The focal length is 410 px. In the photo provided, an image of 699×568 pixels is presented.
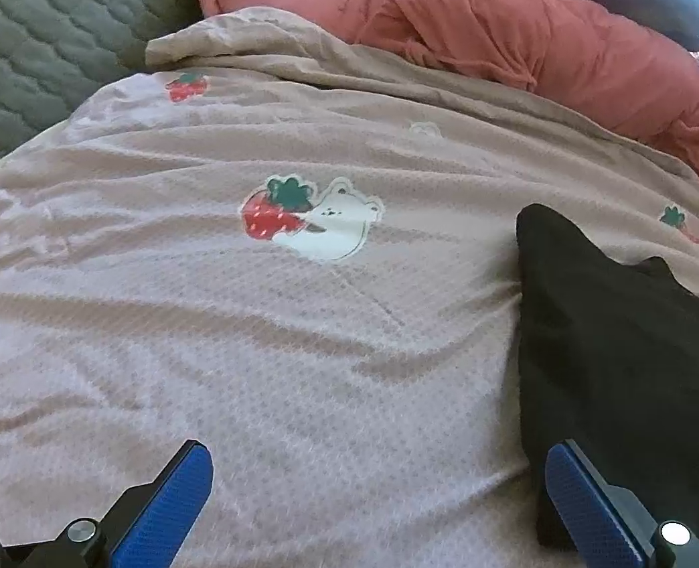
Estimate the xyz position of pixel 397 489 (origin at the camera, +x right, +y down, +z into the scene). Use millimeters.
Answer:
(18, 80, 147)

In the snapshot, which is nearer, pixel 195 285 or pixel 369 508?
pixel 369 508

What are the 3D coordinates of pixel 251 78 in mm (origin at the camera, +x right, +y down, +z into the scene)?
(-116, -243, 434)

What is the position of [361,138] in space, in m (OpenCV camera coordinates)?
(0.009, -0.128, 0.348)

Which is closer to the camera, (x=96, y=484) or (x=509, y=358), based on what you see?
(x=96, y=484)

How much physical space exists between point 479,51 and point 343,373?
42.7 centimetres

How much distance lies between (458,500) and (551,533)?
0.04 metres

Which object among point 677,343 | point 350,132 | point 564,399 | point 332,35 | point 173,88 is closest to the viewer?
point 564,399

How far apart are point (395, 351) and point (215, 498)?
0.365ft

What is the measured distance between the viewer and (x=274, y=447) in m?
0.16

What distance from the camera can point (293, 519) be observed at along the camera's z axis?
0.13 m

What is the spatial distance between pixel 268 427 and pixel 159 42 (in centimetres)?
48.8

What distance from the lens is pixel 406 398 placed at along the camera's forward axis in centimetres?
18.4

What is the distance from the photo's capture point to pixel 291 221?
26.7 centimetres

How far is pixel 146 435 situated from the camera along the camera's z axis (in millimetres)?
151

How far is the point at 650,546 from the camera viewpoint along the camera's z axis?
2.05 inches

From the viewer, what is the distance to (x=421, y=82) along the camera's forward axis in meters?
0.46

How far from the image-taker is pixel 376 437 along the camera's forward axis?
0.17 m

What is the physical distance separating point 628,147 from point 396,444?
1.636ft

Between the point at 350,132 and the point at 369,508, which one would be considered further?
the point at 350,132

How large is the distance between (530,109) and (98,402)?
0.51 metres

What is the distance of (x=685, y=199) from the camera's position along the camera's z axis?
0.40m

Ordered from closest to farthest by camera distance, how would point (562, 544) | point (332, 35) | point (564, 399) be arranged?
point (562, 544), point (564, 399), point (332, 35)
